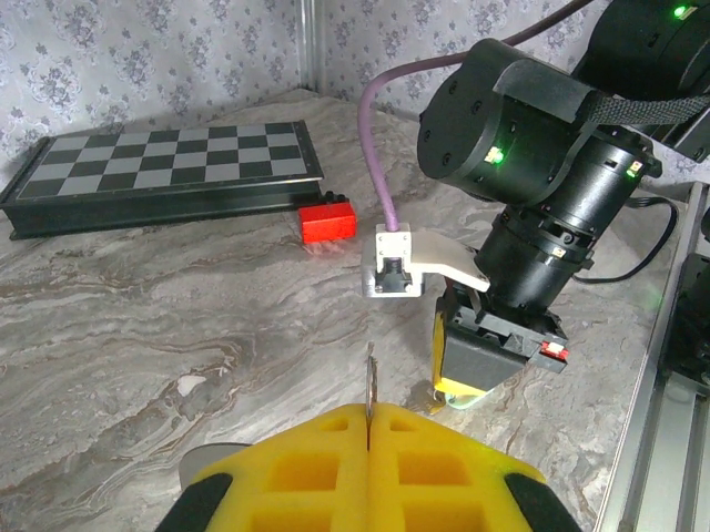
What's the real length of the small red block at (334,221), longest dimension? Give it in cm. A rough figure will do. -> 6
